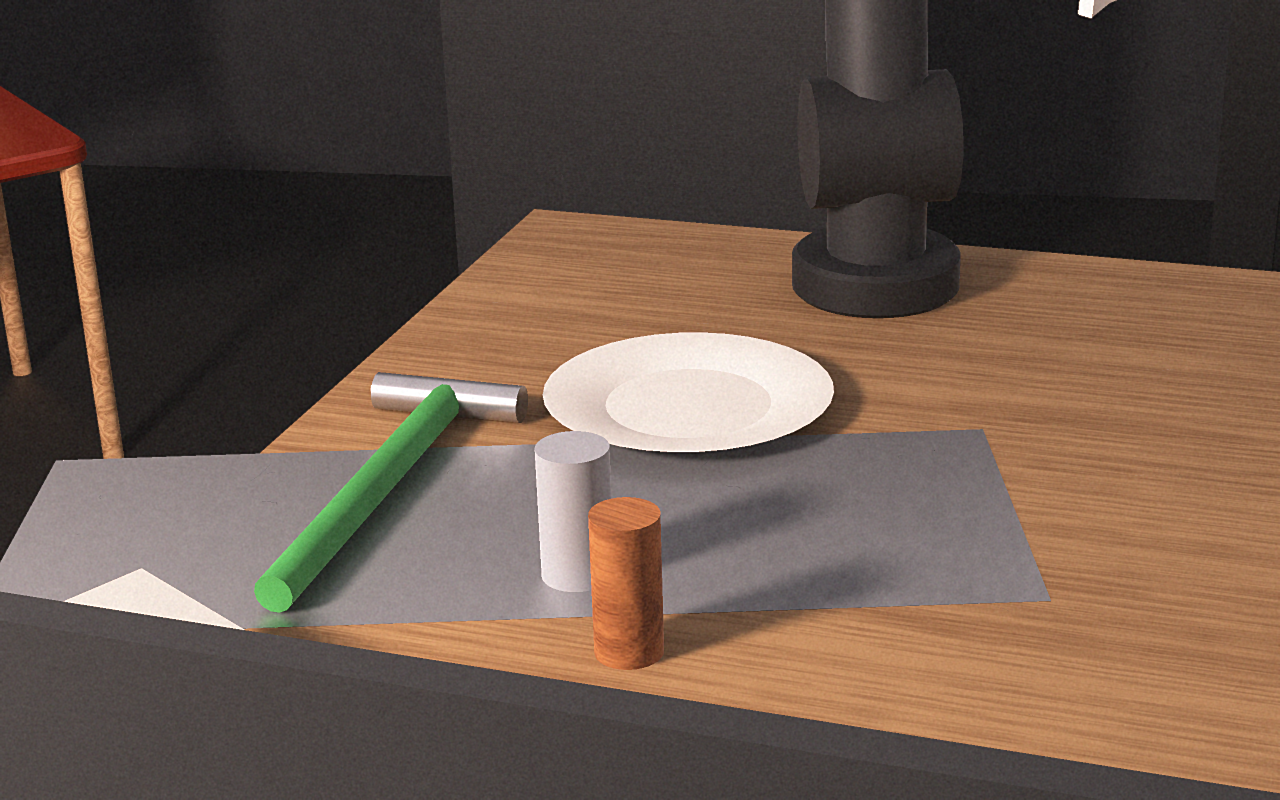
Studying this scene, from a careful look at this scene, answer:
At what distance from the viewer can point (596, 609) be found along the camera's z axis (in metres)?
1.151

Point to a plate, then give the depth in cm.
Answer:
(688, 392), 148.7 cm

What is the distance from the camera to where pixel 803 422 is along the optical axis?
4.628ft

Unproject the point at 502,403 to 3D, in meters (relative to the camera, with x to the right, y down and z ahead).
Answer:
(-0.097, 0.002, 1.444)

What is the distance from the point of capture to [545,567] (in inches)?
48.86

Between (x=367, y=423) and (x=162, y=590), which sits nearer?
(x=162, y=590)

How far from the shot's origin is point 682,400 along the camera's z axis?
4.839 ft

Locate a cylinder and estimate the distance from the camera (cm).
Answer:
(626, 582), 113.2 cm

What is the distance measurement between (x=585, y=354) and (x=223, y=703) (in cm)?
75.7

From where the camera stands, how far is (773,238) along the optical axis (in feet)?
5.869

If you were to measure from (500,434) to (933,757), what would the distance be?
76.3 cm

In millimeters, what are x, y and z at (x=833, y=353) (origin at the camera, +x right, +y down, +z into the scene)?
(147, -35, 1555)

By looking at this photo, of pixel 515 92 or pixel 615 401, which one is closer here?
pixel 615 401

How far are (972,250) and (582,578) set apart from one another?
2.130ft

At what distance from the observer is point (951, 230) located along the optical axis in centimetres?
363.3

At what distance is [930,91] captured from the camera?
5.194 ft

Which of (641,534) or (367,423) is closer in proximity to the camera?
(641,534)

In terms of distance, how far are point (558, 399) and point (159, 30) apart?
2761 mm

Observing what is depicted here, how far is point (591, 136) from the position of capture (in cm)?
295.0
